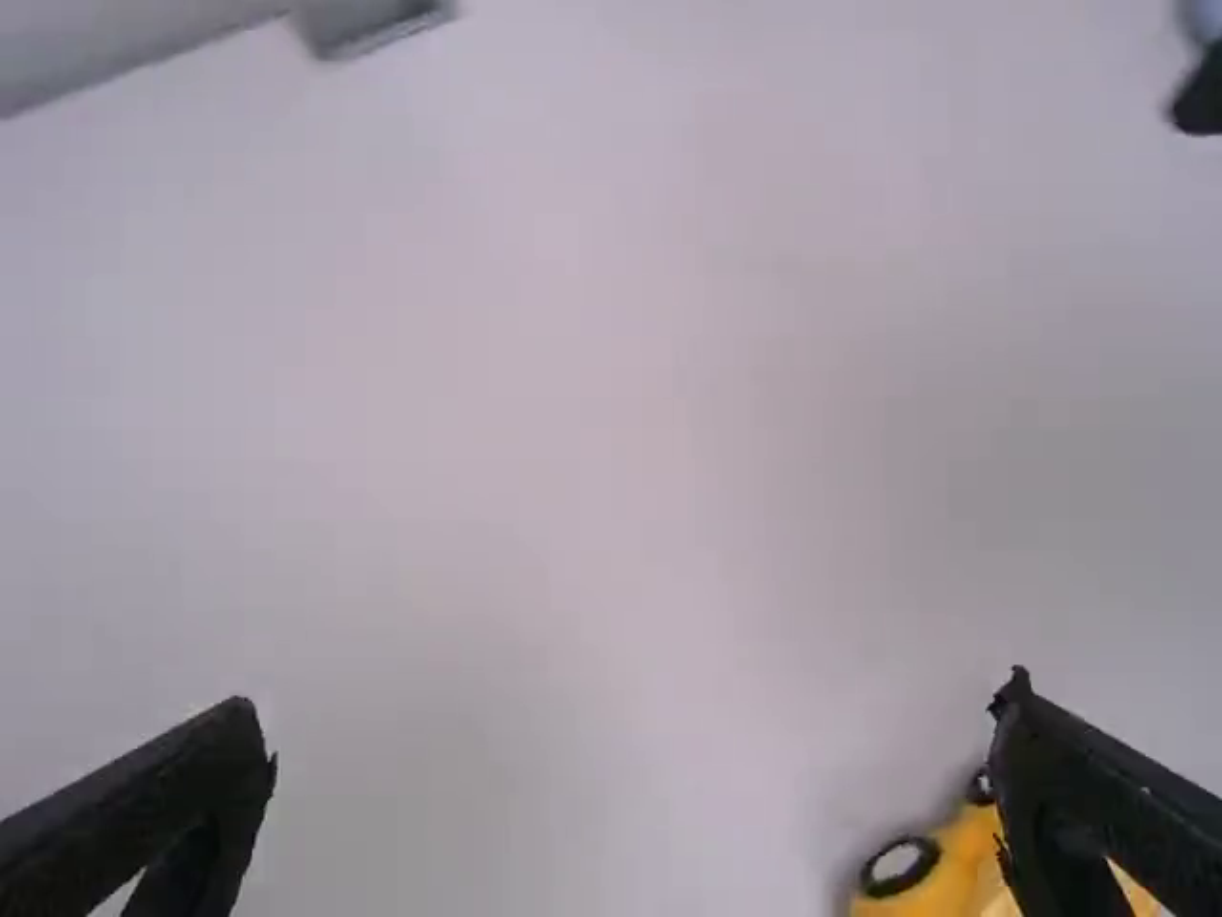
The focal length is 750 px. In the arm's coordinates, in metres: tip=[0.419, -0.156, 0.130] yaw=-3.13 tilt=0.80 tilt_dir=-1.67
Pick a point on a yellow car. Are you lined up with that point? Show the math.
Yellow car: at (940, 874)
Spot straight below the gripper: (579, 731)
Offset right in the picture ≈ 0.108 m
Offset up in the picture ≈ -0.041 m
Picture right, in the arm's axes = (cos(yaw), sin(yaw)) = (cos(-3.13), sin(-3.13)) = (-1.000, -0.012)
Picture up, in the arm's axes = (-sin(yaw), cos(yaw)) = (0.012, -1.000)
Move = offset right × picture right + offset up × picture up = 0.108 × (-1.000, -0.012) + (-0.041) × (0.012, -1.000) = (-0.108, 0.040) m
Target = tip + move = (0.419, -0.156) + (-0.108, 0.040) = (0.311, -0.116) m
Length of the move = √((-0.108)² + 0.040²) = 0.115 m
Lined up (within 0.02 m)? 0.115 ≥ 0.02, so no
